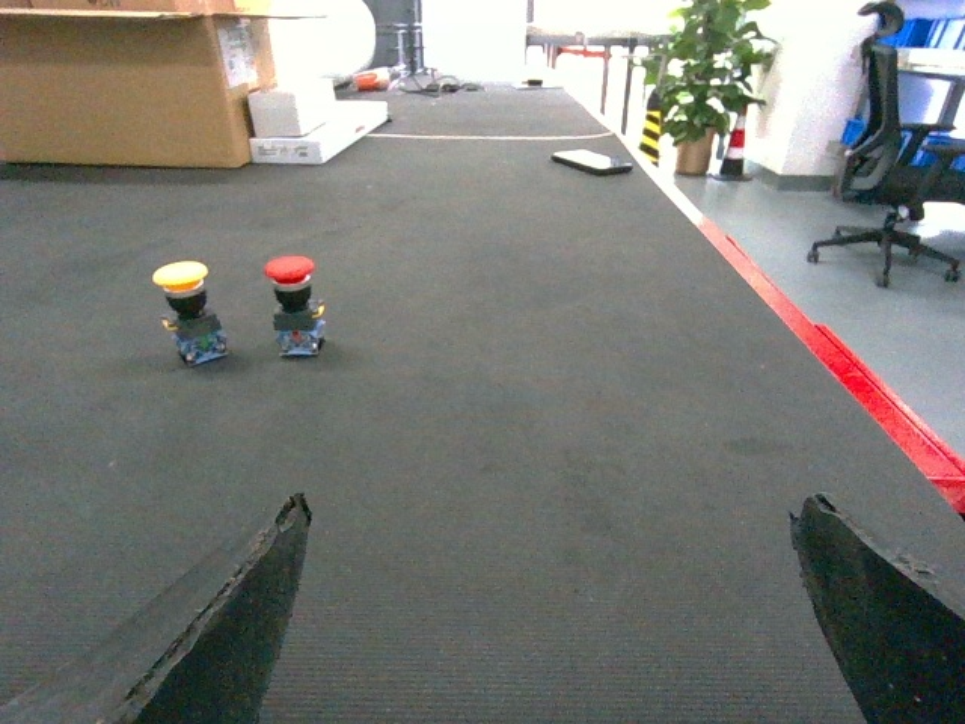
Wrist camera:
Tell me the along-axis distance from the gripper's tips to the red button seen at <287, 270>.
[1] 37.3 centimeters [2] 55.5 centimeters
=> 1
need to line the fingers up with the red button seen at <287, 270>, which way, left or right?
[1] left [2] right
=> 1
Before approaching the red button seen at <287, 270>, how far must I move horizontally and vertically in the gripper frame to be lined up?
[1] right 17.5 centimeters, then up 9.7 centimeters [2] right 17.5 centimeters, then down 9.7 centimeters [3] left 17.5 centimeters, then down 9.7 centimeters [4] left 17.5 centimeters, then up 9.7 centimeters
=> 3
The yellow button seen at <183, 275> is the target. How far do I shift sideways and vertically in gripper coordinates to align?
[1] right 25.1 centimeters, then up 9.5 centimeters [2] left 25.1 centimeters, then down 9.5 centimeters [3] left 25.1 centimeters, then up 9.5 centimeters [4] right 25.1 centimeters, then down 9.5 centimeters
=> 2
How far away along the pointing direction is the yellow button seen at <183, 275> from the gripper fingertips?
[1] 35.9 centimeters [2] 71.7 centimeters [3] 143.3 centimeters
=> 1
